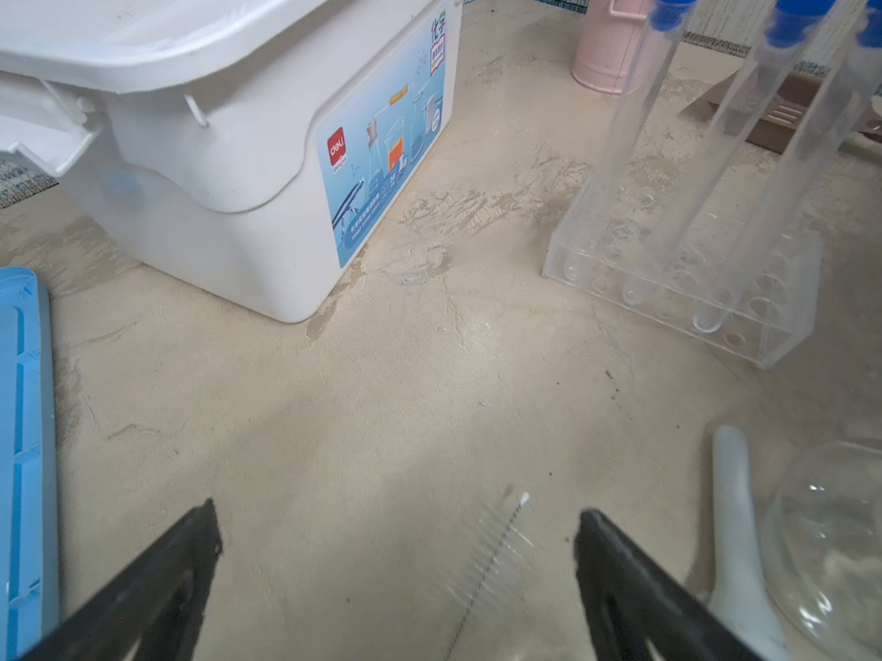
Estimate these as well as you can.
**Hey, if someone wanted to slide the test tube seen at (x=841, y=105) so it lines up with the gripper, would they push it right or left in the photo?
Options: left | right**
left

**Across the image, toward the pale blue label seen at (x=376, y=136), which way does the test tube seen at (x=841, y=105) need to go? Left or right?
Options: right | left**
left

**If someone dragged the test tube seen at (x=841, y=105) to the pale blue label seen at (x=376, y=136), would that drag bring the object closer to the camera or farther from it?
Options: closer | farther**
farther

